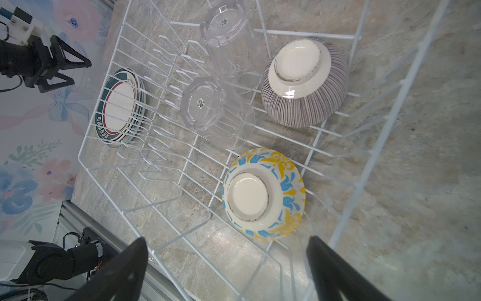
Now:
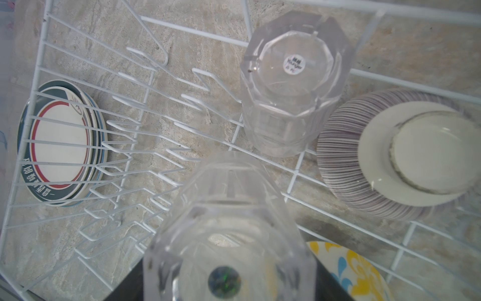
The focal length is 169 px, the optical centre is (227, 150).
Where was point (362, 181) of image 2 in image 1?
[271, 90]
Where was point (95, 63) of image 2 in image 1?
[145, 58]
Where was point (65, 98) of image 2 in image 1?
[126, 79]
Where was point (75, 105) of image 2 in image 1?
[130, 82]
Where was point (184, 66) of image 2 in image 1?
[195, 53]
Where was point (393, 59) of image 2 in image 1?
[321, 30]
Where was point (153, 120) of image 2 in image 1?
[174, 90]
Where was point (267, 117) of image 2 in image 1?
[212, 51]
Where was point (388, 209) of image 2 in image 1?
[285, 105]
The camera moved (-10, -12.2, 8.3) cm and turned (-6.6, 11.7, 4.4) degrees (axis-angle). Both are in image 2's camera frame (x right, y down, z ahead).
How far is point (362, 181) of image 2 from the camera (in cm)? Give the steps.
Match in image 1: (271, 90)
Lens distortion: small
Corrected for the turn = (271, 90) rotated by (6.6, -11.7, -4.4) degrees = (231, 67)
Parallax in x = 231 - 362 = -131 px
Pixels from centre = 231 - 227 = 4 px
Depth = (focal length * move right - pixels from centre * move ahead) / parallax = (169 * (-10) - 4 * 8.3) / (-131) = (-1690 - 33.2) / (-131) = -1723.2 / (-131) = 13.2 cm
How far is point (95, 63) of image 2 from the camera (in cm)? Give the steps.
Match in image 1: (145, 58)
Lens distortion: small, but non-square pixels can throw off triangulation
Estimated depth: about 30.5 cm
